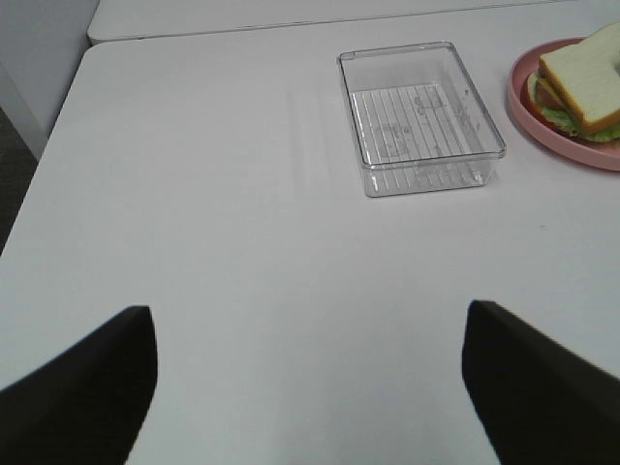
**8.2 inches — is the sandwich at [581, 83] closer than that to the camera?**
Nope

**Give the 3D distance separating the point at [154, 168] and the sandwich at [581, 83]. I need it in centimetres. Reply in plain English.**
Going straight from the point at [154, 168] to the sandwich at [581, 83] covers 45.3 centimetres.

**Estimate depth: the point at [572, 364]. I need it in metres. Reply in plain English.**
The z-distance from the camera to the point at [572, 364] is 0.087 metres.

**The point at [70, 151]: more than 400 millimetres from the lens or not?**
Yep

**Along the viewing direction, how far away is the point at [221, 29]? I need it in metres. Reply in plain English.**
Looking through the camera, the point at [221, 29] is about 0.699 metres away.

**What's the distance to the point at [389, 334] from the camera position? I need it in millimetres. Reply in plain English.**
The estimated depth of the point at [389, 334] from the camera is 379 millimetres.

